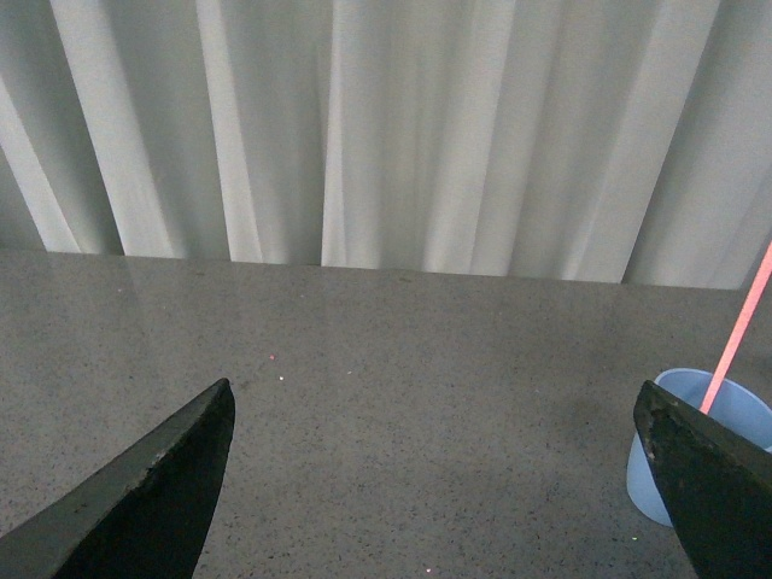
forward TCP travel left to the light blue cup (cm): 18
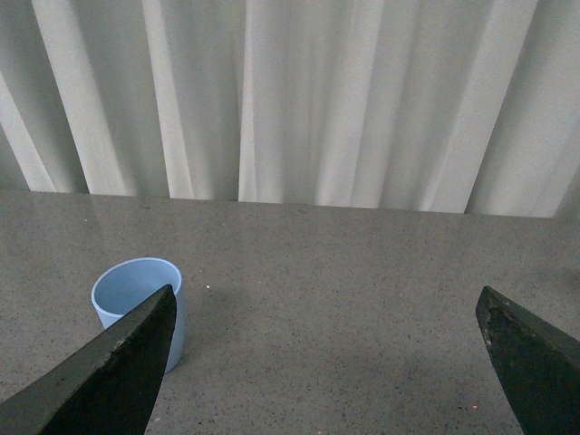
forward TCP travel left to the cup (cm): 21
